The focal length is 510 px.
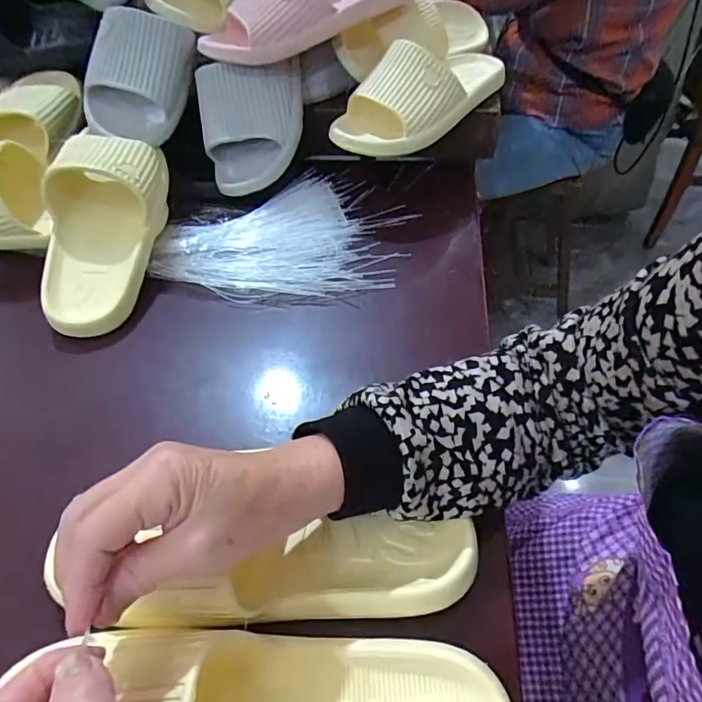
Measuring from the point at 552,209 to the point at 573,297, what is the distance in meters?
0.30

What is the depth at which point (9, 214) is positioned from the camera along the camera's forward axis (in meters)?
0.52

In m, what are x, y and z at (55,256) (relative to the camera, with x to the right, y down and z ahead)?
(-0.288, -0.093, 0.505)

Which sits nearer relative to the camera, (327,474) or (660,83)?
(327,474)

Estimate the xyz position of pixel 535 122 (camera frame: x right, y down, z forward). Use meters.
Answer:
(0.388, -0.480, 1.039)

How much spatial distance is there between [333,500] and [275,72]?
0.49m

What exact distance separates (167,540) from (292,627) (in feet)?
0.37

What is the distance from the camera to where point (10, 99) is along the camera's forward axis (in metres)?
0.61

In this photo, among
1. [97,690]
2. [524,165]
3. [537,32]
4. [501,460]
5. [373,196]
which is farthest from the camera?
[524,165]

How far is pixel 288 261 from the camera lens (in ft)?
1.76

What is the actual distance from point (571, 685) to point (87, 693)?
1.266ft

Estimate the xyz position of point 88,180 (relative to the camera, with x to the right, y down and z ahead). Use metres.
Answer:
(-0.255, -0.167, 0.500)

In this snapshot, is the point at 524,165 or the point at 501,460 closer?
the point at 501,460

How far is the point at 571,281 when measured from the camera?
5.494 feet

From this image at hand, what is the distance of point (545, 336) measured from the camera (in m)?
0.33

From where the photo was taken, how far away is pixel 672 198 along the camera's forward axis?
1.57m

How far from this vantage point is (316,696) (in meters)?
0.28

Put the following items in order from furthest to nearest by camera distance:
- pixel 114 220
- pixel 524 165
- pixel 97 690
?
pixel 524 165, pixel 114 220, pixel 97 690

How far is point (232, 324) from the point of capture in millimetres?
508

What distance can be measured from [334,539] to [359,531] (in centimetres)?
1.7

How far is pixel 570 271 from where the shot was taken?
1.66 m

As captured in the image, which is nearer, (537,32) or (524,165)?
(537,32)

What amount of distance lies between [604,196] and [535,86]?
825mm
